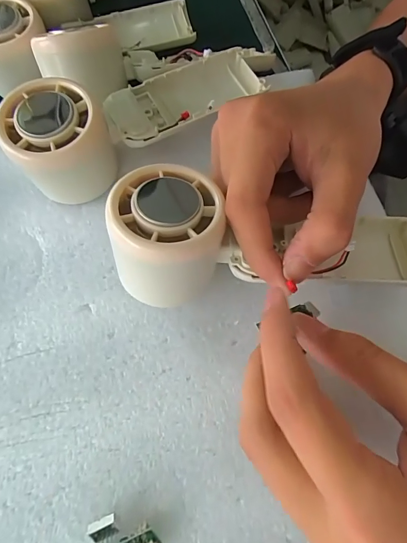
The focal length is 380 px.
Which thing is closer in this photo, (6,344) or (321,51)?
(6,344)

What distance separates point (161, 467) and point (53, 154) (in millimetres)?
164

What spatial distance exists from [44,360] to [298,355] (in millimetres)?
139

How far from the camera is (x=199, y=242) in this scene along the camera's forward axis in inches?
6.38

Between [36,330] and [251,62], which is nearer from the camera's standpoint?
[36,330]

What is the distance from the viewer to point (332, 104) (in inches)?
7.17

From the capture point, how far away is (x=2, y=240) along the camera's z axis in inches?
9.21

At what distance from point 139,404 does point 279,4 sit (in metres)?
0.742

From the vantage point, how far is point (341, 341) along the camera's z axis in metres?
0.156

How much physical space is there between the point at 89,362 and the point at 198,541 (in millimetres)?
97

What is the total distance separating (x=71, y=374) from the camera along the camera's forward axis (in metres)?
0.204

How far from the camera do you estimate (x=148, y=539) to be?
176 millimetres

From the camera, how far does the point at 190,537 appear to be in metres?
0.181

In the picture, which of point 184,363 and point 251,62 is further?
point 251,62

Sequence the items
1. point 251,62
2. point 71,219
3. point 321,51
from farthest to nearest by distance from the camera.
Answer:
point 321,51, point 251,62, point 71,219

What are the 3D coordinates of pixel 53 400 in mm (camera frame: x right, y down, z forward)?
(-76, 64, 200)

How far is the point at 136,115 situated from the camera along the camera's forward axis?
0.226 meters

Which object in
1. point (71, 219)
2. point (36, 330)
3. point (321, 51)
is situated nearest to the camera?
point (36, 330)

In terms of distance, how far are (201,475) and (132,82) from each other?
24.8cm

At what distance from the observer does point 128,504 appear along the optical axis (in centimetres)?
18.4

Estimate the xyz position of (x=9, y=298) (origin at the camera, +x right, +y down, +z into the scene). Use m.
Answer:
(-0.112, 0.014, 0.222)

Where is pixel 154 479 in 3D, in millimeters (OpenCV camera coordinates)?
(-23, 96, 187)

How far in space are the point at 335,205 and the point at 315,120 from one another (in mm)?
42
